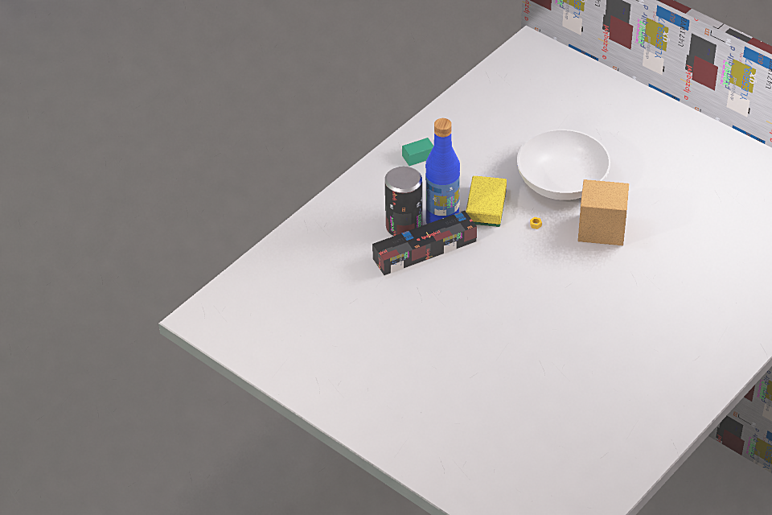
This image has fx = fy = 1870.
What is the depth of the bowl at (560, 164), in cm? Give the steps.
True size ≈ 16.8 cm
Opposite edges: (517, 164), (609, 164)
Apparent size = 609 − 517 = 92 px
Distance from the camera = focal length × true size ÷ apparent size = 1870 × 16.8 ÷ 92 = 341.5 cm
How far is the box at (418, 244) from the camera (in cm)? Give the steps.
True size ≈ 19.0 cm
Opposite edges: (374, 261), (474, 224)
Apparent size = √((474 − 374)² + (261 − 224)²) = 107 px
Distance from the camera = focal length × true size ÷ apparent size = 1870 × 19.0 ÷ 107 = 332.1 cm
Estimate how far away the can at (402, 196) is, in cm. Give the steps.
True size ≈ 11.8 cm
Opposite edges: (402, 166), (404, 232)
Apparent size = √((404 − 402)² + (232 − 166)²) = 66 px
Distance from the camera = focal length × true size ÷ apparent size = 1870 × 11.8 ÷ 66 = 334.3 cm
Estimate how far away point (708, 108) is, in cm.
352.3
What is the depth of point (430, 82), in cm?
496.4
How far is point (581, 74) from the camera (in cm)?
362.7
